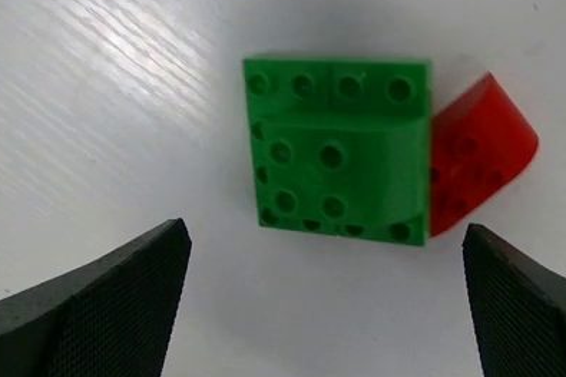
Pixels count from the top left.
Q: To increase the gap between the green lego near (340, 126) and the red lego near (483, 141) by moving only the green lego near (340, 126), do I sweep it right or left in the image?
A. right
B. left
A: B.
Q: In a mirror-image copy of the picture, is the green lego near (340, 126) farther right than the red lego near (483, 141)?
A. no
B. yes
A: B.
